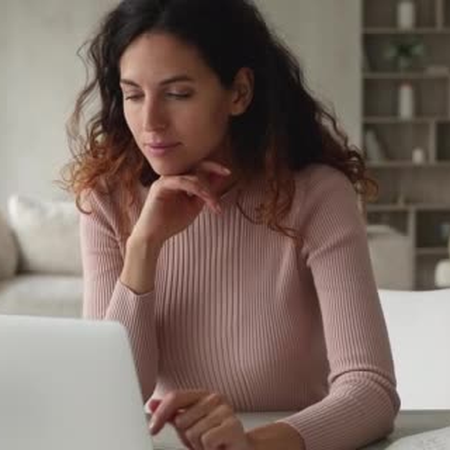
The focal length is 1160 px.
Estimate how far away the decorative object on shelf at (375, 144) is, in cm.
846.9
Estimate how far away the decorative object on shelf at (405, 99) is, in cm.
835.9
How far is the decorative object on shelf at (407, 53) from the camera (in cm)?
833.6
